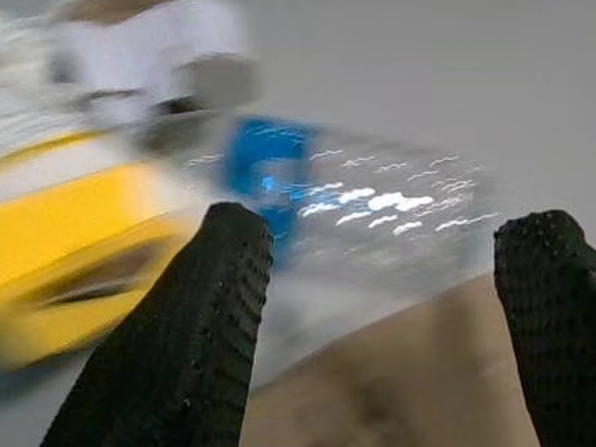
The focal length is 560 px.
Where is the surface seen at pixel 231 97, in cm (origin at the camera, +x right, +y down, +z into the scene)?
(-3.2, -6.2, 27.3)

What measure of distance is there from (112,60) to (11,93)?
0.08m

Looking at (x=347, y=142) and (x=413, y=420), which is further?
(x=347, y=142)

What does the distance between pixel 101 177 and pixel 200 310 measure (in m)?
0.08

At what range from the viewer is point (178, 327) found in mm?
69

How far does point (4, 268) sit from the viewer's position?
0.12m

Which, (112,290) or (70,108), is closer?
(112,290)

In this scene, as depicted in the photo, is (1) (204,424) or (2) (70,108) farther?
(2) (70,108)

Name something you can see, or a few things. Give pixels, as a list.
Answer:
- clear plastic bottle (358, 208)

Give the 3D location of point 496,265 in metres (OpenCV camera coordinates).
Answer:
(0.039, 0.008, 0.108)

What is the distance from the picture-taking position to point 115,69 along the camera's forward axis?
234 millimetres

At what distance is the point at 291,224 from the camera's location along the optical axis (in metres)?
0.18

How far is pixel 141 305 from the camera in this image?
0.07 m

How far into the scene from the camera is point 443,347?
0.16 m

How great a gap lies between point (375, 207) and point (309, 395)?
0.06 metres

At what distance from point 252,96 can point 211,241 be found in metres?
0.21

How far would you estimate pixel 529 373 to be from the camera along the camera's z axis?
89mm

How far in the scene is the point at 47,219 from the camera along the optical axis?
0.409 ft
